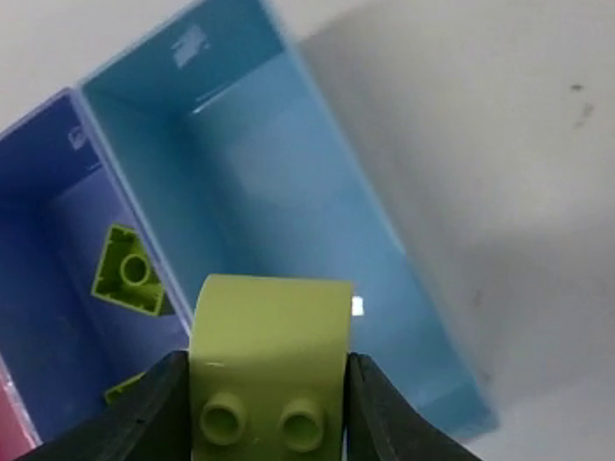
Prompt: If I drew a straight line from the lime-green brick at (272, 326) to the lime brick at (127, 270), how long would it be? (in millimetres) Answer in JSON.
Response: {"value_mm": 162}

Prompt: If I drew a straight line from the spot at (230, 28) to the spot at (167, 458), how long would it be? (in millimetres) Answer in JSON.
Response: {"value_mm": 182}

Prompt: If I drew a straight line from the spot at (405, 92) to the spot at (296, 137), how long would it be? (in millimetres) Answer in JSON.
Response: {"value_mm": 48}

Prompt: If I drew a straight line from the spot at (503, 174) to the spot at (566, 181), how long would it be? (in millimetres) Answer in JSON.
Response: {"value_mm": 24}

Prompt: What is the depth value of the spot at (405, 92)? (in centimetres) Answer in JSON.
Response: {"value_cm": 28.6}

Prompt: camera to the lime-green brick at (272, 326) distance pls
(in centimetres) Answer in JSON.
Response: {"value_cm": 13.6}

